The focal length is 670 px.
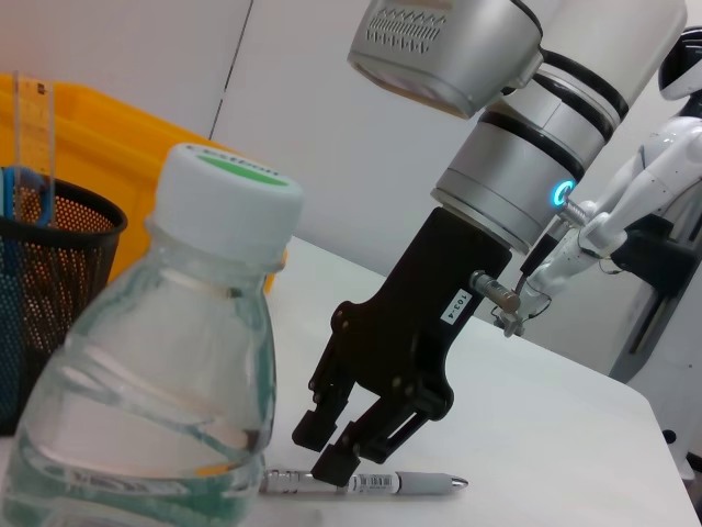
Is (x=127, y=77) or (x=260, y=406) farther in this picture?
(x=127, y=77)

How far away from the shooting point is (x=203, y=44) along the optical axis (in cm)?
76.4

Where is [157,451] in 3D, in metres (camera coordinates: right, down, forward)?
(-0.040, 0.040, 0.145)

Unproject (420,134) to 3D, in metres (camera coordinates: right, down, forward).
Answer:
(0.092, -0.158, 0.803)

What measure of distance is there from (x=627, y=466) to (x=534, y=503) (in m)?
0.154

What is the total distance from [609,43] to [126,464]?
0.266 m

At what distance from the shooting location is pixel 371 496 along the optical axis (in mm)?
368

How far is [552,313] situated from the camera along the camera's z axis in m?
2.031

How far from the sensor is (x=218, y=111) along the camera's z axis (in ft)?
2.775

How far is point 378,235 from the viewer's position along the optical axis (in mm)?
840

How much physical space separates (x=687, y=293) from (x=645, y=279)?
103 millimetres

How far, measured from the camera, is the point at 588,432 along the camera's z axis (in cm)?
57.5

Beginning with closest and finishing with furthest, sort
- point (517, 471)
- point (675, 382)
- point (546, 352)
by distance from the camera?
point (517, 471) < point (546, 352) < point (675, 382)

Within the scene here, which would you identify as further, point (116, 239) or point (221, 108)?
point (221, 108)

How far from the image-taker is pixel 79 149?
1.340ft

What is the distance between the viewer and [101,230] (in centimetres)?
34.6

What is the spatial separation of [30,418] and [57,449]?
0.038 feet

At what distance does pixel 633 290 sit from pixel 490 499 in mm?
1722

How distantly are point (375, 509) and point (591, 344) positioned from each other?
1810 mm

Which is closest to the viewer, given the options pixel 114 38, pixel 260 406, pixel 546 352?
pixel 260 406

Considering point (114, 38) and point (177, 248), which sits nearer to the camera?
point (177, 248)

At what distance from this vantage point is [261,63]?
0.820 m

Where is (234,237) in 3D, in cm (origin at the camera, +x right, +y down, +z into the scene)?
(-2.3, -0.6, 14.3)
